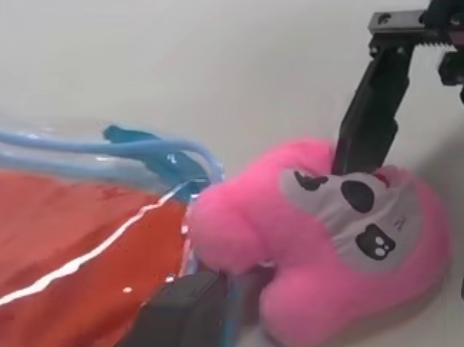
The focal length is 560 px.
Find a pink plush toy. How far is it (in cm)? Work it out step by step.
Location: (356, 243)
Edge pixels: (277, 148), (362, 317)
Size in the image = √((362 − 277)² + (317 − 148)²) = 189 px
Real size ≈ 8.1 cm
Distance = focal length × real size / size in the image = 560 × 8.1 / 189 = 24.0 cm
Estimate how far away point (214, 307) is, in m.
0.088
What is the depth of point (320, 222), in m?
0.226
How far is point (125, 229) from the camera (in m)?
0.245
